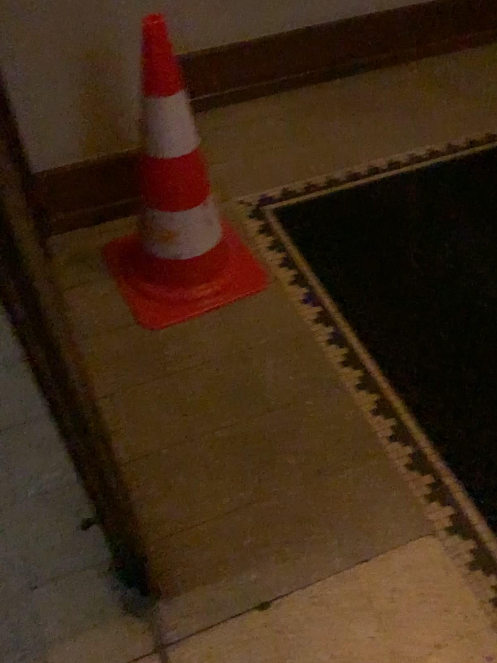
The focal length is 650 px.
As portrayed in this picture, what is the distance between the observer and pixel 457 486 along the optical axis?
4.86 ft

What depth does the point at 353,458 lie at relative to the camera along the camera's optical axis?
1523 mm

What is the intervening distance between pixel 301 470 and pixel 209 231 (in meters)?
0.69

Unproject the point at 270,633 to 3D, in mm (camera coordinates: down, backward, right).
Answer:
(584, -1288, 42)

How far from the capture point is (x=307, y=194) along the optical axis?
7.03 ft

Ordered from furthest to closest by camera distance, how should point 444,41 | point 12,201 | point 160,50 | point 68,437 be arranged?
point 444,41 → point 160,50 → point 68,437 → point 12,201

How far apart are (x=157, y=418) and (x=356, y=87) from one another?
168cm

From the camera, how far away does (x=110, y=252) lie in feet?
6.44

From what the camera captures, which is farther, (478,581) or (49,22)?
(49,22)

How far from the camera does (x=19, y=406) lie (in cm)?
161

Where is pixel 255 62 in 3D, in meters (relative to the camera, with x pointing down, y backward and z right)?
(-1.02, -2.42, 0.03)

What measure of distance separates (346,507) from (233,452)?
0.29m

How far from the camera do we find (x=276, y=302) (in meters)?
1.84

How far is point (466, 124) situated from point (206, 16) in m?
1.04

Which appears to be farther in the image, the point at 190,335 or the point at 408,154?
the point at 408,154

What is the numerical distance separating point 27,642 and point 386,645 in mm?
690

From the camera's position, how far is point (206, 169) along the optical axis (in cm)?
220

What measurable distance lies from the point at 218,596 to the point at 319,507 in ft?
0.94

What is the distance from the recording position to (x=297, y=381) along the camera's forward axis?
1.66 meters

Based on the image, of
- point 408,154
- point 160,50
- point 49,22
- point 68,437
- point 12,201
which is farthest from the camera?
point 408,154

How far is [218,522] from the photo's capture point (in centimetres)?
143

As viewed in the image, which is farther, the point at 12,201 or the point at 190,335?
the point at 190,335

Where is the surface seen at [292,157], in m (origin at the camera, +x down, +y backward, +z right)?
(-0.61, -2.27, 0.15)
